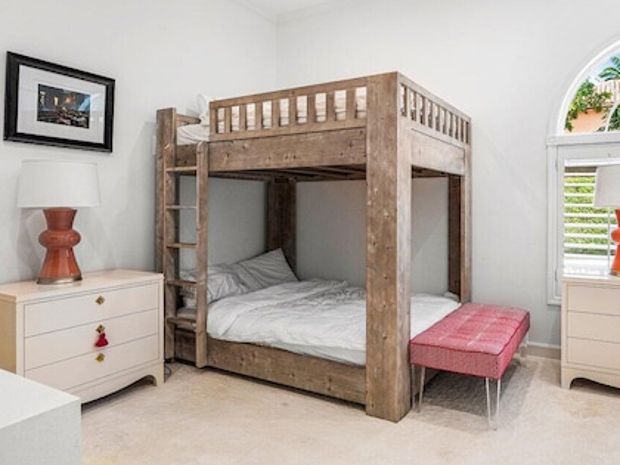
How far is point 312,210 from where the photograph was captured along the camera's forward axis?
4525 mm

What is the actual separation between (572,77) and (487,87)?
0.62 m

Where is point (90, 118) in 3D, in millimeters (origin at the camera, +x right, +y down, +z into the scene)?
(-1428, -757, 3251)

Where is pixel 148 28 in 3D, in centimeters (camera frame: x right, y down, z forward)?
(-119, -153, 359)

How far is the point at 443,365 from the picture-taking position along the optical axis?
2.43m

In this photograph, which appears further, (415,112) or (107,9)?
(107,9)

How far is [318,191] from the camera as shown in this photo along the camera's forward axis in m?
4.47

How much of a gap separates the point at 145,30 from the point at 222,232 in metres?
1.68

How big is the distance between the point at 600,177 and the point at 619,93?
85 centimetres

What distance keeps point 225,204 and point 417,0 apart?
7.94 feet

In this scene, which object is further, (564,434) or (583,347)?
(583,347)

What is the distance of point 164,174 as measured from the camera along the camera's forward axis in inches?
136

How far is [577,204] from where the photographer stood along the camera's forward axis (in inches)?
123

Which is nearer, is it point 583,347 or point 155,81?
point 583,347

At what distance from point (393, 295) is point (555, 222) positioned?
1.61m

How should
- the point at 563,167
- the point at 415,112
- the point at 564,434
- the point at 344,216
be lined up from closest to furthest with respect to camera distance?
the point at 564,434 → the point at 415,112 → the point at 563,167 → the point at 344,216

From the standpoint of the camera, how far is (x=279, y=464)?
2.12 metres

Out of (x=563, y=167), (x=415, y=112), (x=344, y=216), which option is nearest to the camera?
(x=415, y=112)

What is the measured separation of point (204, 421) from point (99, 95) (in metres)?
2.21

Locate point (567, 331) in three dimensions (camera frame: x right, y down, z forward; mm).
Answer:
(1629, 628, 2756)

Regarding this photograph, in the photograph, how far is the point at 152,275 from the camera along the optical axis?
312 centimetres

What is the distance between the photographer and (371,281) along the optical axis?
2.55m

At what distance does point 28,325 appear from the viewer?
2499 millimetres
